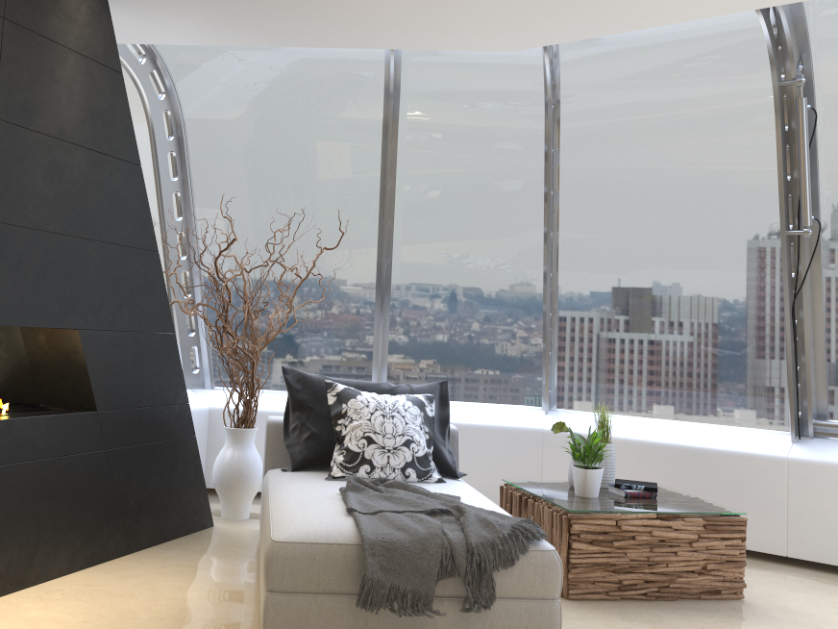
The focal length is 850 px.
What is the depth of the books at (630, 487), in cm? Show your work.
Edge pixels: (608, 487), (657, 492)
Real size ~ 27.0 cm
Apparent size = sqrt((657 - 608)**2 + (492 - 487)**2) = 49 px
Distance from the camera = focal length * real size / apparent size = 850 * 27.0 / 49 = 468.4 cm
